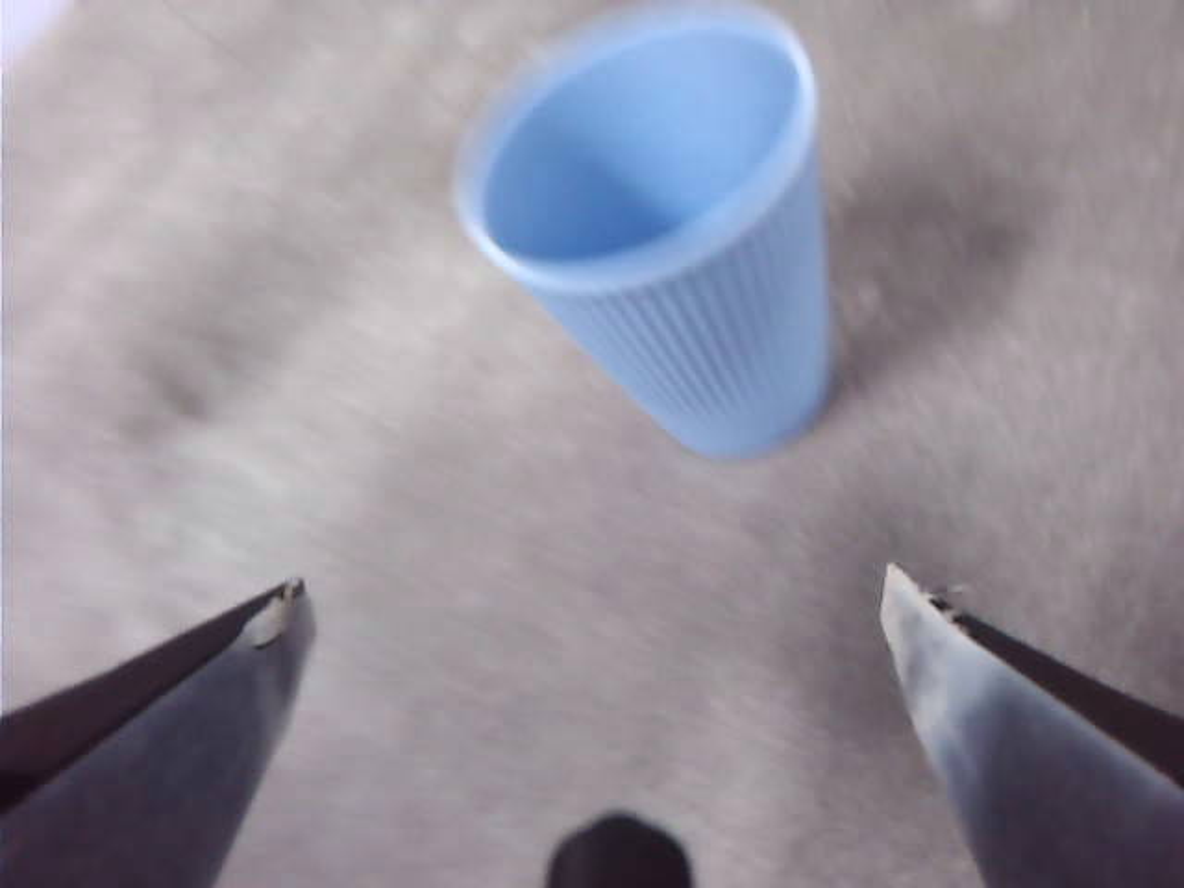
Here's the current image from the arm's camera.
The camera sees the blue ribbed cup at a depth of 9.4 inches.
